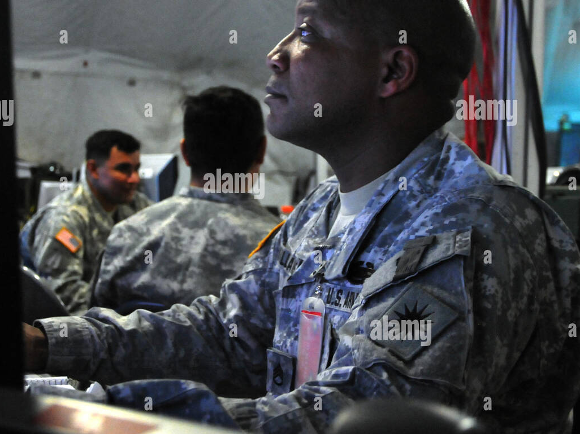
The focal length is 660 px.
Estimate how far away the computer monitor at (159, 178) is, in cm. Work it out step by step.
Endpoints: (157, 153), (157, 202)
Real size ≈ 23.8 cm
Size in pixels = 202 - 153 = 49 px
Distance from the camera = focal length × real size / size in pixels = 660 × 23.8 / 49 = 320.6 cm
